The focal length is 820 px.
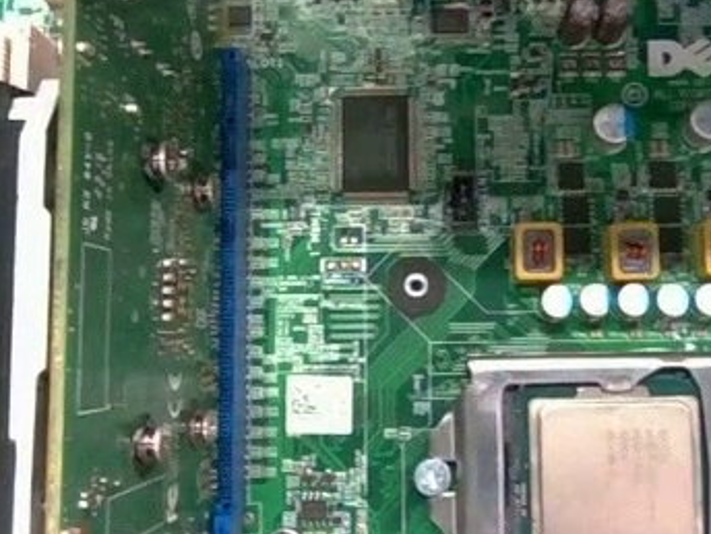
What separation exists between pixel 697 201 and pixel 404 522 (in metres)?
0.087

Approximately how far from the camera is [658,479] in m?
0.150

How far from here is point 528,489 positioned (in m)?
0.155

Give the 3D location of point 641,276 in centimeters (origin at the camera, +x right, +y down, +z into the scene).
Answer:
(5.5, 0.2, 15.3)

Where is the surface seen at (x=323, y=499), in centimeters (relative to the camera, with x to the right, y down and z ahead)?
(-0.6, 4.6, 16.2)

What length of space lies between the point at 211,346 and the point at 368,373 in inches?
1.26

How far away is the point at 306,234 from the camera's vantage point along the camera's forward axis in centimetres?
16.8

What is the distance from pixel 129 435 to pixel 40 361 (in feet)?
0.069

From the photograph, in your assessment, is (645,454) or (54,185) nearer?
(54,185)

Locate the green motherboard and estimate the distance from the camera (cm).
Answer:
(389, 373), 16.4 cm

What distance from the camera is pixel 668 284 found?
6.03 inches

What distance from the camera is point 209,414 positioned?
0.473 feet

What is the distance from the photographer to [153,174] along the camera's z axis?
0.398 ft

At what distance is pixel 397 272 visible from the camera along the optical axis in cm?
16.5

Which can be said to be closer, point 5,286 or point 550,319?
point 5,286

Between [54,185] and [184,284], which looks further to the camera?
[184,284]

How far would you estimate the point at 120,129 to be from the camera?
113mm

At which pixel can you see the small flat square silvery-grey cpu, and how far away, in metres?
(612, 479), 0.152 metres

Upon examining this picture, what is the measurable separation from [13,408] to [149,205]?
0.037 meters
